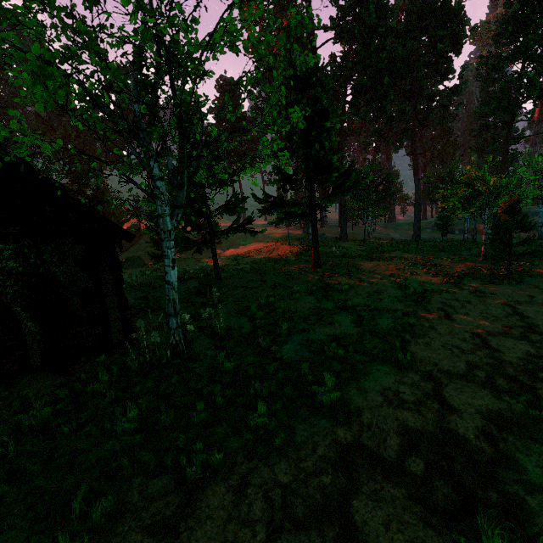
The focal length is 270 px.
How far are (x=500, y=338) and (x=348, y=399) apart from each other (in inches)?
208

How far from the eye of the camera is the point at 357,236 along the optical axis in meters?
37.4

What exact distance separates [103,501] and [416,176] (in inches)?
1419

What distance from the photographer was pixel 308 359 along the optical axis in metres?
7.06

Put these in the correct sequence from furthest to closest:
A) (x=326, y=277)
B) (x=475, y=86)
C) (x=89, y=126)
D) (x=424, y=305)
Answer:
(x=475, y=86), (x=326, y=277), (x=424, y=305), (x=89, y=126)

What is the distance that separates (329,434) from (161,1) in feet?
35.6

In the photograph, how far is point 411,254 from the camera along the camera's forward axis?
1889 cm

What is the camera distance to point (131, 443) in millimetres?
4688

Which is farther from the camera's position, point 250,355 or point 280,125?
point 280,125

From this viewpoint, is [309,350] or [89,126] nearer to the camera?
[89,126]

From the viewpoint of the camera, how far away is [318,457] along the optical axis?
434 cm

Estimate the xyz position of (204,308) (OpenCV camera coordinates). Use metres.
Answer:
(-2.77, 1.52, 11.16)

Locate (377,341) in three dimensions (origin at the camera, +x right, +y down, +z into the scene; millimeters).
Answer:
(3108, 2043, 7926)

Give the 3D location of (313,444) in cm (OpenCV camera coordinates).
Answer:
(70, 289, 455)

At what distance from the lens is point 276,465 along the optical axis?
423cm

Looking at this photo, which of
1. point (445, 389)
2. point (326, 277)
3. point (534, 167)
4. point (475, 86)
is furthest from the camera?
point (475, 86)

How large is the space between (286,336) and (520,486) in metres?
5.68

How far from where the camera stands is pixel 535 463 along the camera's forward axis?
4203 millimetres

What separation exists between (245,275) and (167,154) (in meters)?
9.76

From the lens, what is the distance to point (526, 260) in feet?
47.7

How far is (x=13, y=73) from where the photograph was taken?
6.98m

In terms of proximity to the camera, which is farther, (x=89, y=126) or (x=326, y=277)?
(x=326, y=277)

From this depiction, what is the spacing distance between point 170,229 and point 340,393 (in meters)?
5.62
